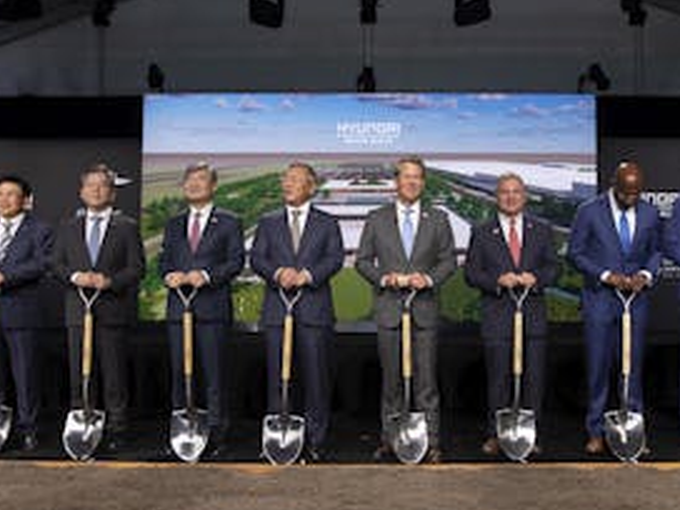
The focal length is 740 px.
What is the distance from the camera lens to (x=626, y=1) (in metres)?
9.54

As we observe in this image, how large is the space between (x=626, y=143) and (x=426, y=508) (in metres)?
6.70

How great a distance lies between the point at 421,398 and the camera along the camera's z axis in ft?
14.2

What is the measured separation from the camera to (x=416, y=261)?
177 inches

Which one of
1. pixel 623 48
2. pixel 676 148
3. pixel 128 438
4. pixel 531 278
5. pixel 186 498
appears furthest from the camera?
pixel 623 48

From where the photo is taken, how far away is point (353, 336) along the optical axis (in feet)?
23.8

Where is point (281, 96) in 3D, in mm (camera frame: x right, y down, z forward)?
(-684, -1887, 8951)

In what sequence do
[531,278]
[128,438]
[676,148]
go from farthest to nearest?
1. [676,148]
2. [128,438]
3. [531,278]

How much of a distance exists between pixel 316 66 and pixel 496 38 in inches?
117

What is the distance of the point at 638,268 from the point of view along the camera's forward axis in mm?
4537

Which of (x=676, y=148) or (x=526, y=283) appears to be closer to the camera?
(x=526, y=283)

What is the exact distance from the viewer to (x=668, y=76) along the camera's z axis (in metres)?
12.0

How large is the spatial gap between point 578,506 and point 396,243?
2.00m

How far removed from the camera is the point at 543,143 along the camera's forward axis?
869 centimetres

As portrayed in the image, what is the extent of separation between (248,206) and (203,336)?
166 inches

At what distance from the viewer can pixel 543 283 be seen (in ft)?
15.0

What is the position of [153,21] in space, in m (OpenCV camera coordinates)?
(-3.03, -3.82, 12.45)

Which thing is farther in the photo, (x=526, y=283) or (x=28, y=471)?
(x=526, y=283)

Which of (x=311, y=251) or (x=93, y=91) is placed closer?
(x=311, y=251)

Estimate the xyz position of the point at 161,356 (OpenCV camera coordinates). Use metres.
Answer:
(-1.54, 0.89, 6.48)

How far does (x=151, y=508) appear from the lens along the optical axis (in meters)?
3.04

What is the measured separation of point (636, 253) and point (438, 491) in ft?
7.16

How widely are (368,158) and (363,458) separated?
15.9ft
